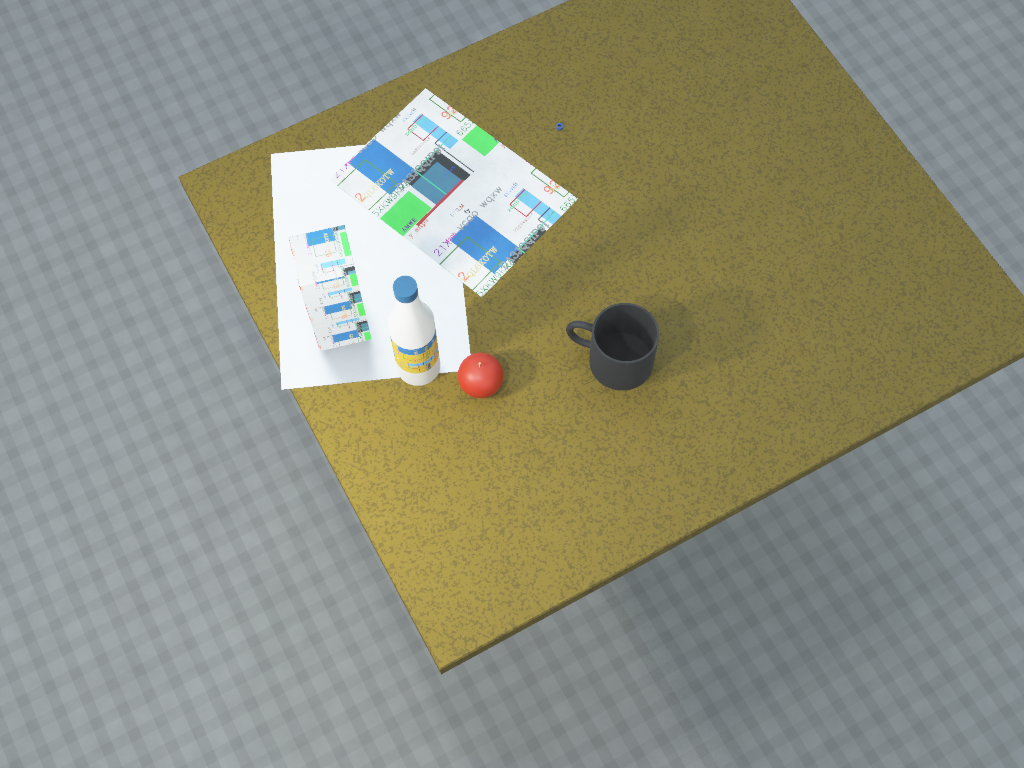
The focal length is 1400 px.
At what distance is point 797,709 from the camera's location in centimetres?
242.7

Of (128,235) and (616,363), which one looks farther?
(128,235)

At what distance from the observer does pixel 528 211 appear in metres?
2.009

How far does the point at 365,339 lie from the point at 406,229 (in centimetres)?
18.4

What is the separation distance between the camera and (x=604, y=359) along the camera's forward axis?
182.6cm

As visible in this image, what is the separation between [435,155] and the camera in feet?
6.723

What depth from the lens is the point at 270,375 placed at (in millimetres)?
2697

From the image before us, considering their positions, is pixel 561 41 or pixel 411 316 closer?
pixel 411 316

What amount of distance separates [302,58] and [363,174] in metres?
1.067

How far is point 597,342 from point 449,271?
23.5 cm

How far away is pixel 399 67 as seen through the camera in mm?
2988

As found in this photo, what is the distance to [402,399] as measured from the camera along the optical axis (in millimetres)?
1892

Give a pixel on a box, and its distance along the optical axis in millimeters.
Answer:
(330, 287), 1771 millimeters

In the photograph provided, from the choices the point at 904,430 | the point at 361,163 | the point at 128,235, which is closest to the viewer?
the point at 361,163

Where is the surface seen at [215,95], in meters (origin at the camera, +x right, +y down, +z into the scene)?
(-0.629, -0.612, 2.964)

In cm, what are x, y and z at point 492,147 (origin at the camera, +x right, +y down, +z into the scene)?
(-2.9, -34.7, 205.4)

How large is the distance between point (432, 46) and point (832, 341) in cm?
141.7

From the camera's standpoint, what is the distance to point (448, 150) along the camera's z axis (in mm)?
2053
